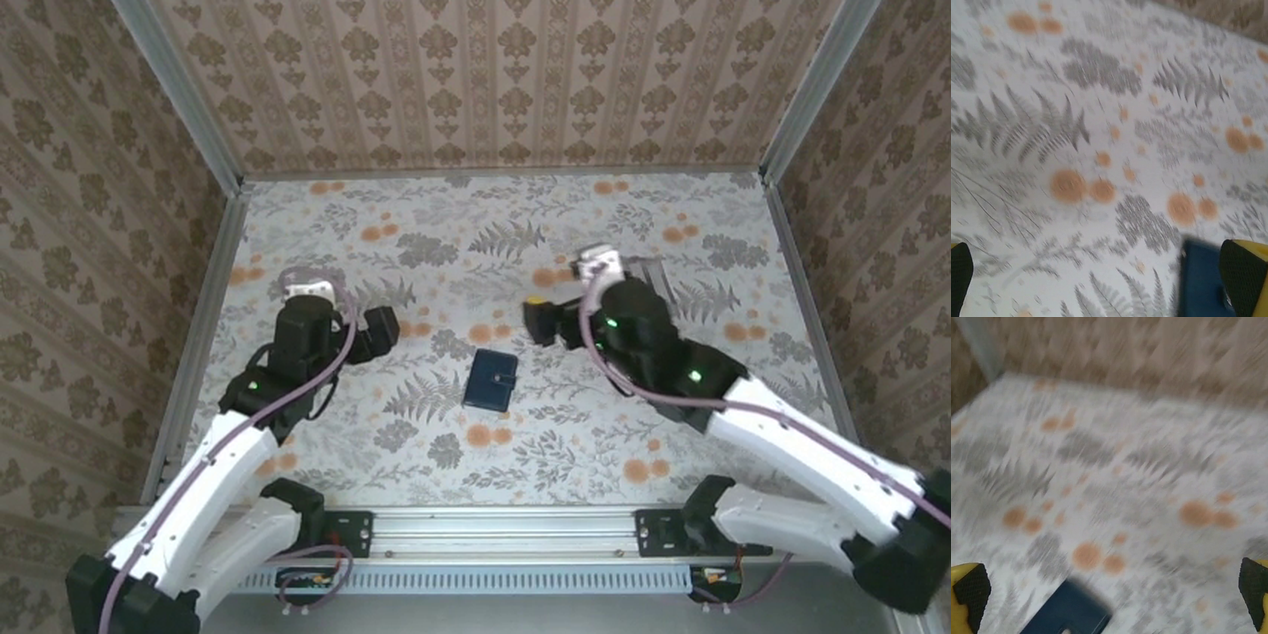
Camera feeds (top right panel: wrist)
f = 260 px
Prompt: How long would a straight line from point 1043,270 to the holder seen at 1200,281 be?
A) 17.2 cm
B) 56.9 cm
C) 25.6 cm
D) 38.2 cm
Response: A

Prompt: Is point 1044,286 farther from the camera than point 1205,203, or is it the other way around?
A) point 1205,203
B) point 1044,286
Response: A

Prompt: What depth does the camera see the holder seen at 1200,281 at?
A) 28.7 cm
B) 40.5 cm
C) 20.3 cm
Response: A

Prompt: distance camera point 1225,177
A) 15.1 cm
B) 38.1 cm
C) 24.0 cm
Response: B

